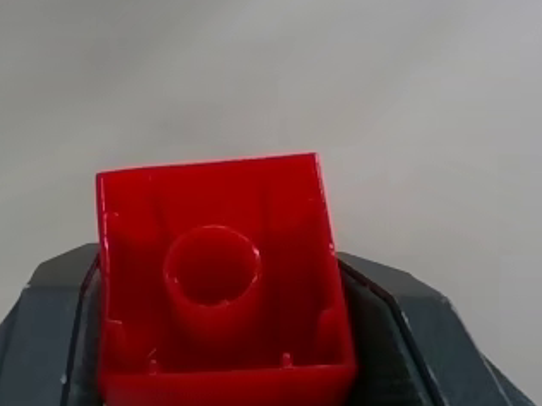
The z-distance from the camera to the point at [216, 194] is 93 mm.
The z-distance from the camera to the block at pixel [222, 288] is 92 mm.
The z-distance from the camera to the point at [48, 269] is 82 mm.
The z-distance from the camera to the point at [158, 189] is 93 mm.
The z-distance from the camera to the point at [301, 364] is 88 mm.
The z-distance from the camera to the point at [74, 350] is 68 mm.
